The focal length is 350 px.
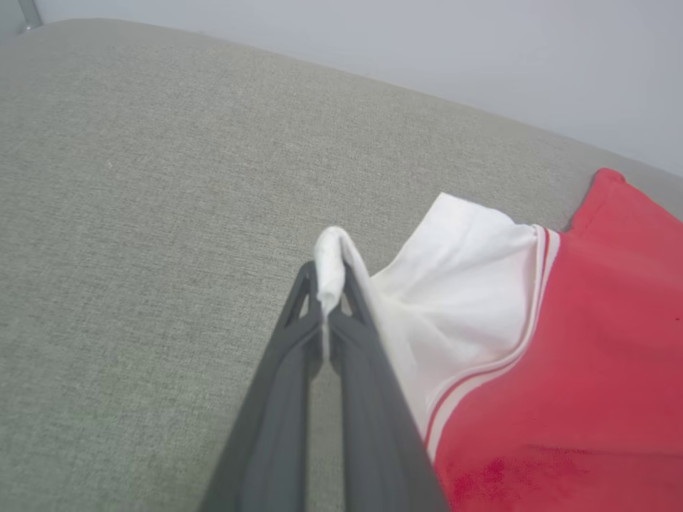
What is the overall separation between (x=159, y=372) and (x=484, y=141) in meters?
0.347

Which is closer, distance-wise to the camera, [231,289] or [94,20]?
[231,289]

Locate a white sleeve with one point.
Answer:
(458, 284)

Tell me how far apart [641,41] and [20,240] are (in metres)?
0.754

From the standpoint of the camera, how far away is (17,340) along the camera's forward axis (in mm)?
157

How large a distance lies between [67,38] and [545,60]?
625 millimetres

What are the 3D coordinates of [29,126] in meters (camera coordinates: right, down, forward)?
(-0.221, -0.092, 0.238)

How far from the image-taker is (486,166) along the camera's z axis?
321mm

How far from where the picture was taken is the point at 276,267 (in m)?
0.207

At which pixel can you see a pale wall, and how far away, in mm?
(530, 57), 520 mm

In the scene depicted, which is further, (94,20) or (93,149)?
(94,20)

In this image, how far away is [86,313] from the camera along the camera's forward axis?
17.0 centimetres

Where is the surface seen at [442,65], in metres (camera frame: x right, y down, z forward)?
(0.160, -0.305, 0.543)

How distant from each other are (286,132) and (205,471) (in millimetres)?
240

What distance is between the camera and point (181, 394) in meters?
0.161

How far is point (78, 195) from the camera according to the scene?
0.208 meters

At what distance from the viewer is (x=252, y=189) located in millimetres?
238

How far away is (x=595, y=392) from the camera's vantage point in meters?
0.181
